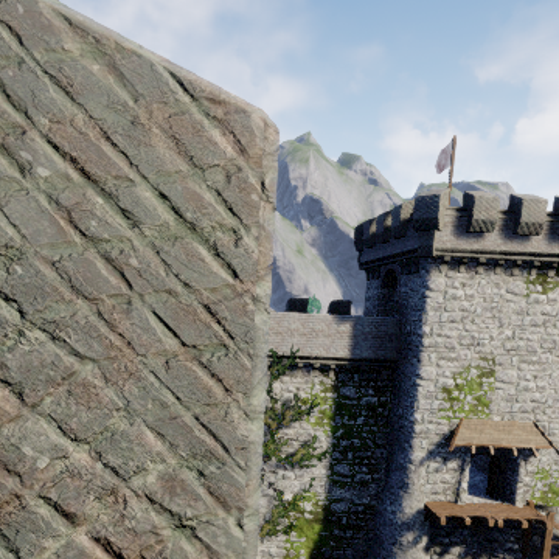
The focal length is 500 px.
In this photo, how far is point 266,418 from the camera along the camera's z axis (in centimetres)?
2983

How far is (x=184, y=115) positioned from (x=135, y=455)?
817 millimetres

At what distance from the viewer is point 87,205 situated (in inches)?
45.8

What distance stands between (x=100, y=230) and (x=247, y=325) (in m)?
0.42

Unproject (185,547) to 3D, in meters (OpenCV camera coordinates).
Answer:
(-0.24, 0.68, 1.15)

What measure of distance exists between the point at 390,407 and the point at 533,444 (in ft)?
25.6

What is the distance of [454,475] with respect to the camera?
94.7 ft

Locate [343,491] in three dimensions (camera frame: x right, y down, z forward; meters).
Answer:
(4.10, 13.57, 30.78)

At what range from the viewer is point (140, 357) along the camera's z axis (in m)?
1.16

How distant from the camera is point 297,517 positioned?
99.0ft

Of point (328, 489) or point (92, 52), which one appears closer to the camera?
point (92, 52)

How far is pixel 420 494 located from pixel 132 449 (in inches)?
1220

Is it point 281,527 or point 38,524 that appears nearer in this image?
point 38,524

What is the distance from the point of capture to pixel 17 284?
1.12 m

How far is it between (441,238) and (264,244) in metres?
29.0

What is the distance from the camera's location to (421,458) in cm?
2861

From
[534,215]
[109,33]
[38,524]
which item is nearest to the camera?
[38,524]

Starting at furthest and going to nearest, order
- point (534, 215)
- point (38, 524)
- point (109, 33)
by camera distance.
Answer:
point (534, 215), point (109, 33), point (38, 524)

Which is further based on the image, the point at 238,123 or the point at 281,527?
the point at 281,527

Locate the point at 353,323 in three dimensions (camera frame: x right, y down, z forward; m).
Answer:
(4.31, 2.85, 30.95)

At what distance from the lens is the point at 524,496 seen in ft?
96.8

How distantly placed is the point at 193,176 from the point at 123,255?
25 cm

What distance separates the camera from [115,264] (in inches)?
45.8
